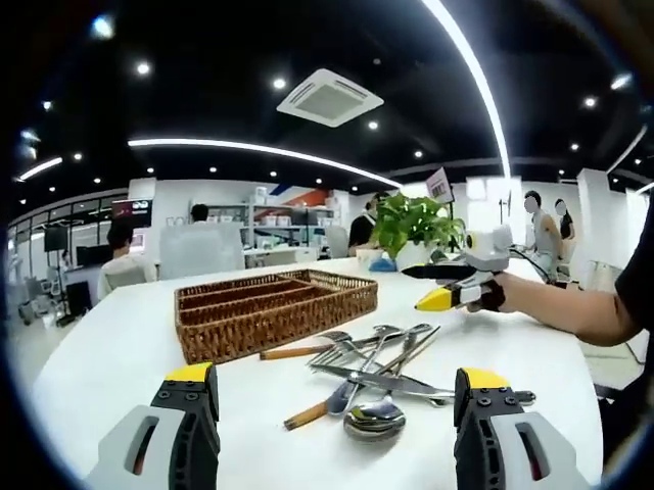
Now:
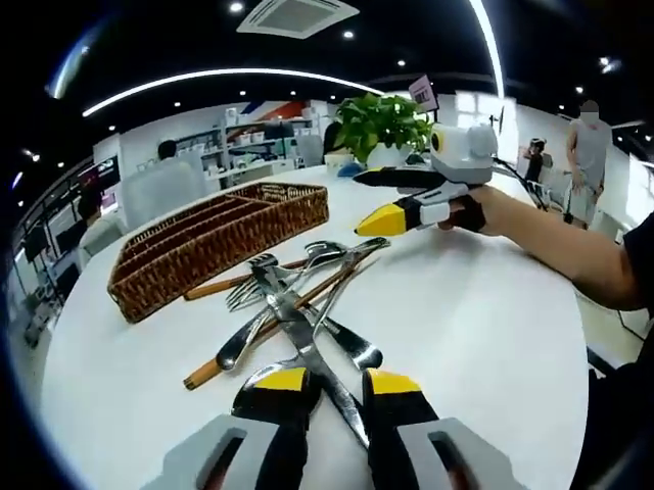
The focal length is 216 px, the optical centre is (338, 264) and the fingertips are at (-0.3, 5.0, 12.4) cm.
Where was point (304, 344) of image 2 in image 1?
[398, 389]
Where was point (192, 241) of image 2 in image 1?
[272, 310]
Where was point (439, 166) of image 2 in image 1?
[472, 260]
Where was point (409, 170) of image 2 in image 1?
[446, 266]
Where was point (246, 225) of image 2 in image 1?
[319, 305]
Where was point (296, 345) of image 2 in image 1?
[390, 391]
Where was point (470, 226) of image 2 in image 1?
[492, 306]
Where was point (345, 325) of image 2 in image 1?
[418, 381]
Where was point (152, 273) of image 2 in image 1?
[232, 328]
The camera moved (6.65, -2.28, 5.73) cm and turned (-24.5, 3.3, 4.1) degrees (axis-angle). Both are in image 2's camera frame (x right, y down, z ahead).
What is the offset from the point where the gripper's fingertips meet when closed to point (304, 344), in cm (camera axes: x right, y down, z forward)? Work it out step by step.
In image 1: (398, 389)
Lens distortion: too large to triangulate
Depth: about 13.4 cm
Right of the camera: about -2.2 cm
Down from the camera: about 5.3 cm
From the fingertips = (right, down, depth) - fingertips = (-2.2, 5.3, 13.4) - (-0.3, 5.0, 12.4) = (-1.9, 0.3, 1.0) cm
Between the fingers? maybe
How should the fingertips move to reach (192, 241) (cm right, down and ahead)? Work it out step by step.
In image 1: (272, 310)
Lens distortion: too large to triangulate
Depth: about 19.7 cm
Right of the camera: about -16.0 cm
Down from the camera: about -2.6 cm
From the fingertips = (right, down, depth) - fingertips = (-16.0, -2.6, 19.7) - (-0.3, 5.0, 12.4) = (-15.7, -7.6, 7.3) cm
Between the fingers? no
